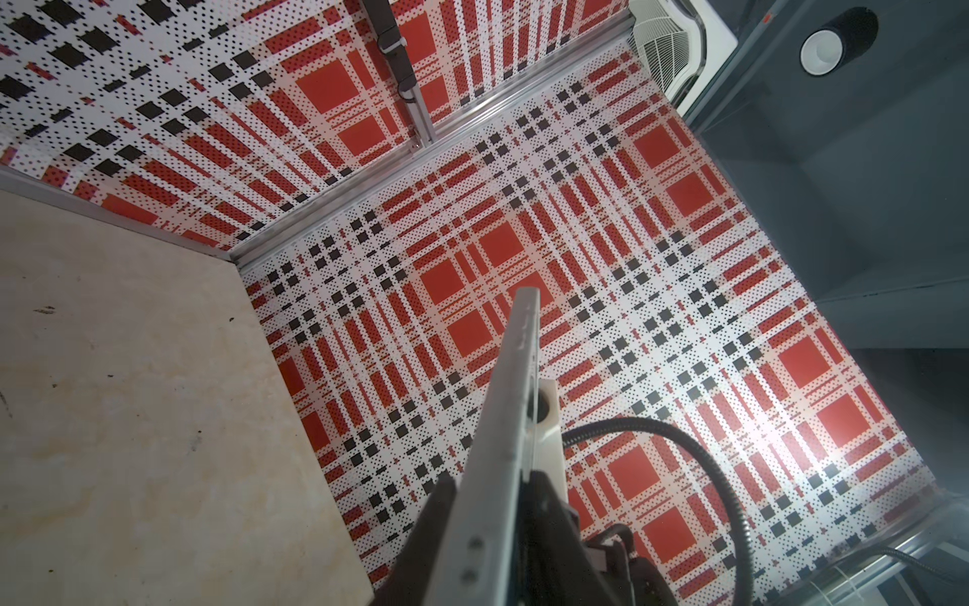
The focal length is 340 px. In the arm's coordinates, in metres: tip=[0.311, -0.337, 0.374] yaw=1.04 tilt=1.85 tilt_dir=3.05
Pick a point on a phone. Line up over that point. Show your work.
Phone: pixel (516, 367)
Spot straight below the gripper: below the picture
Error right in the picture ≈ -0.022 m
Error up in the picture ≈ 0.010 m
Picture right, in the arm's axes = (cos(yaw), sin(yaw)) = (cos(1.04), sin(1.04)) = (0.506, 0.862)
Picture up, in the arm's axes = (-sin(yaw), cos(yaw)) = (-0.862, 0.506)
Move = error right × picture right + error up × picture up = -0.022 × (0.506, 0.862) + 0.010 × (-0.862, 0.506) = (-0.020, -0.014) m
Goal = tip + move = (0.311, -0.337) + (-0.020, -0.014) = (0.291, -0.351) m
Length of the move = √((-0.020)² + (-0.014)²) = 0.024 m
Lined up before moving (within 0.02 m)? 0.024 ≥ 0.02, so no
